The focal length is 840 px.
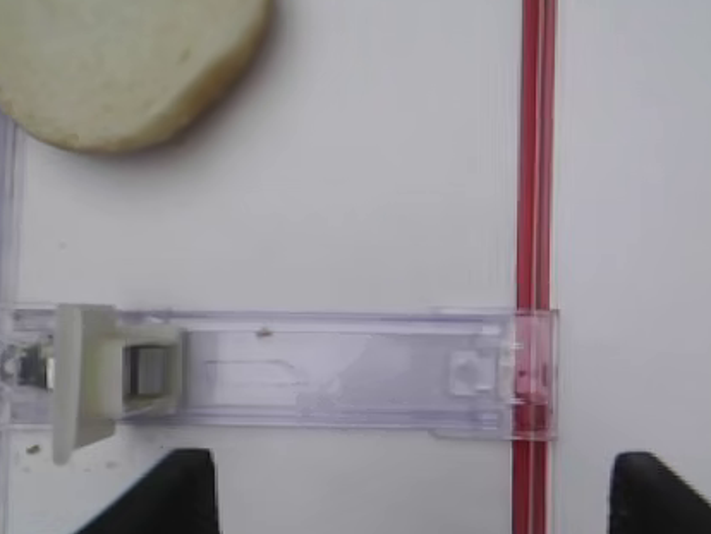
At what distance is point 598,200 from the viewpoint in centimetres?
24.5

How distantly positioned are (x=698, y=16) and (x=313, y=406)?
0.16 metres

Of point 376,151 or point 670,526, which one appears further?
point 376,151

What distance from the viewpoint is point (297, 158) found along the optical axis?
25.6cm

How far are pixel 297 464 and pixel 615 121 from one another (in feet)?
0.46

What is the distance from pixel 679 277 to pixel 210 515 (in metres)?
0.17

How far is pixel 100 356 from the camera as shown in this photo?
0.704 ft

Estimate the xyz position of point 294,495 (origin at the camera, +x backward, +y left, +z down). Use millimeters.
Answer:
(-250, 18, 68)

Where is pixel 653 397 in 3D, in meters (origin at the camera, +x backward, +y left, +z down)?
(-0.240, -0.087, 0.038)

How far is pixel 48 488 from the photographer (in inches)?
10.20

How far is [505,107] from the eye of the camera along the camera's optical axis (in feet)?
0.82

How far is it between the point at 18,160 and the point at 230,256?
7.2 centimetres

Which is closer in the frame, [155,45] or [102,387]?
[102,387]

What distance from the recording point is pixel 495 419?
24.4 centimetres

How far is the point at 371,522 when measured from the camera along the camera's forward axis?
247mm

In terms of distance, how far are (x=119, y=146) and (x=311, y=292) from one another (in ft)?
0.22

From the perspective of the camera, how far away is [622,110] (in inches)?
9.67

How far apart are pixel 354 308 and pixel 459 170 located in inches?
2.04

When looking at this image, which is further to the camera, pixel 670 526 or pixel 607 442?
pixel 607 442

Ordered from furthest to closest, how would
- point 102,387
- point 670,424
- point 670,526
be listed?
point 670,424 > point 102,387 > point 670,526

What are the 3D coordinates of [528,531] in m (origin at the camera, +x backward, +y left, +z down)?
(-0.242, -0.050, 0.077)

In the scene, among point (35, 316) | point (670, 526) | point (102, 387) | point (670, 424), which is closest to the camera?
point (670, 526)

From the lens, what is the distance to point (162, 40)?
239mm
